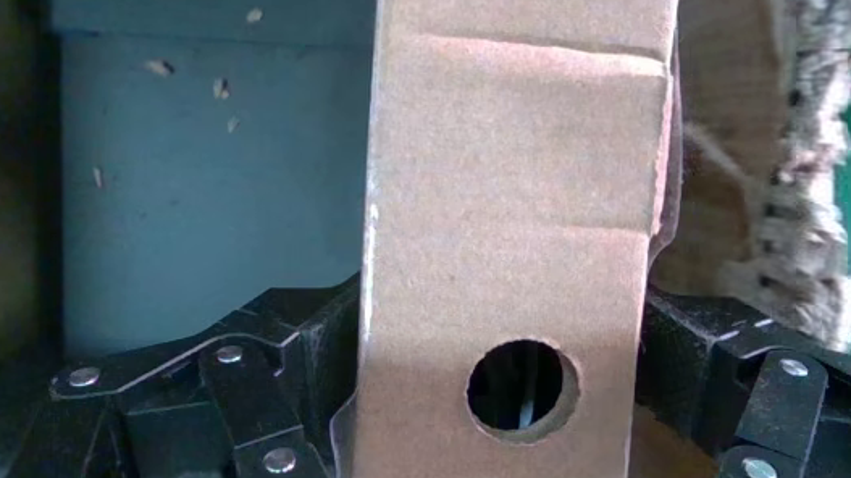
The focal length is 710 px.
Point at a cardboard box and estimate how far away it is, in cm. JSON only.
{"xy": [525, 110], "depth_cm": 12.3}
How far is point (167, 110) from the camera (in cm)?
34.8
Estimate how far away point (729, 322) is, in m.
0.124
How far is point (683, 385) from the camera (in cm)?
12.4
